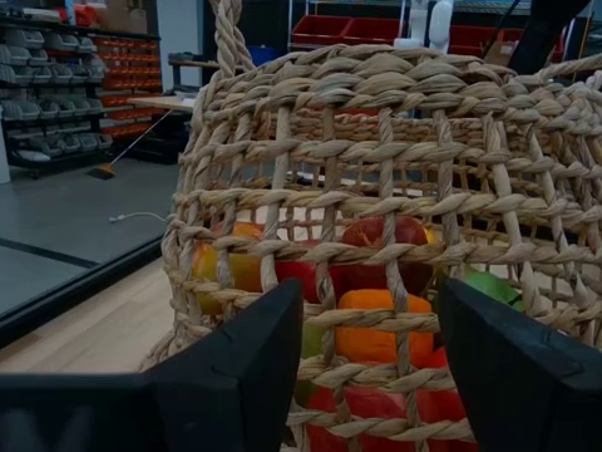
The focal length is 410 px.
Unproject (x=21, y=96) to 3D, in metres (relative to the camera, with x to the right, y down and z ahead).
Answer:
(-2.378, -1.112, 3.707)

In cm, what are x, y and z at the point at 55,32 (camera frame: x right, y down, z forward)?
(-217.3, -172.7, 383.1)

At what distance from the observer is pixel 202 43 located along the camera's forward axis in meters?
5.180

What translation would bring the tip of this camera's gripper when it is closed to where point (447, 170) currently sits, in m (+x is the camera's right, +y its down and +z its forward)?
(0.035, -0.041, 0.042)

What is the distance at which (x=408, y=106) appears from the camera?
0.511 feet

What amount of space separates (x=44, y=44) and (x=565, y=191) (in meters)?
4.573

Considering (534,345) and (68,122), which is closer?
(534,345)

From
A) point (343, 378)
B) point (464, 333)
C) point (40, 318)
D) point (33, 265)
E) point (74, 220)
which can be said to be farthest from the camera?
point (74, 220)

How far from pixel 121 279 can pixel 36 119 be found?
4.084 m

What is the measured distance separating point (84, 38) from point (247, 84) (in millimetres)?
4711

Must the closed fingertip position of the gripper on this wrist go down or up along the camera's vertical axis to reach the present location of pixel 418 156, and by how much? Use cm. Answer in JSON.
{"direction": "up", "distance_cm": 4.6}

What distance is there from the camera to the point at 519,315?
0.255 feet

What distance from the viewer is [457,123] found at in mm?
160

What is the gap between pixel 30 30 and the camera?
11.953 feet

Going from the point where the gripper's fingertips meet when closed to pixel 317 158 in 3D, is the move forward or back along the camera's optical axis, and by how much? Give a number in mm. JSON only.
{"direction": "forward", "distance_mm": 51}

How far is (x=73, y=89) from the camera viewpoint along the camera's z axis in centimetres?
413.1

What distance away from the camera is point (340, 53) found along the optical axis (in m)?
0.178

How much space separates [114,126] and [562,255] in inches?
191.40

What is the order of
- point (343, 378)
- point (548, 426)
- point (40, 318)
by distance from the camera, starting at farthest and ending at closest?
point (40, 318) > point (343, 378) > point (548, 426)

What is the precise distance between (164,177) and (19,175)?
1214 millimetres

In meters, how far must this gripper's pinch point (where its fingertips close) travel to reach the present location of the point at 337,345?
0.051

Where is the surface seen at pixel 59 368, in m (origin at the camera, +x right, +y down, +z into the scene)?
(-0.198, 0.117, 0.351)

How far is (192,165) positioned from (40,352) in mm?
275

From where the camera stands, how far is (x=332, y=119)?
0.536 feet

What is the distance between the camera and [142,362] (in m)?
0.355

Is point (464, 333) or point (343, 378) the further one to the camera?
point (343, 378)

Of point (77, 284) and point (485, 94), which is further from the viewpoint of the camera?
point (77, 284)
